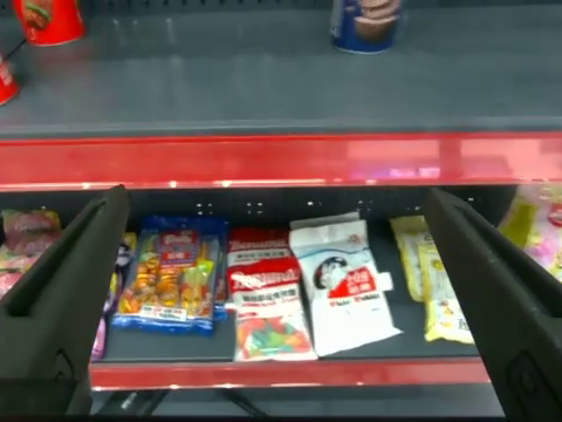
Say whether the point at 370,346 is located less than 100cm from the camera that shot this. Yes
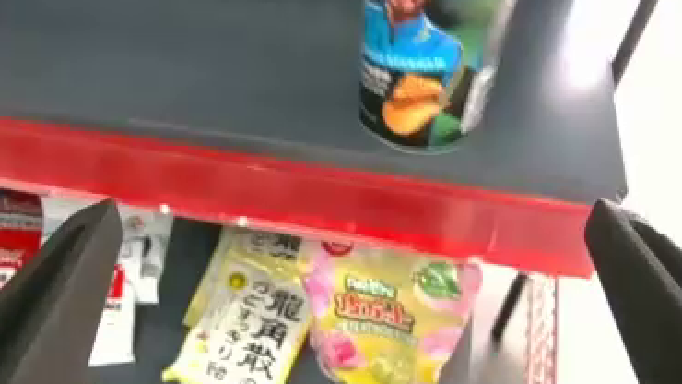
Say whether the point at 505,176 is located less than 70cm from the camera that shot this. Yes
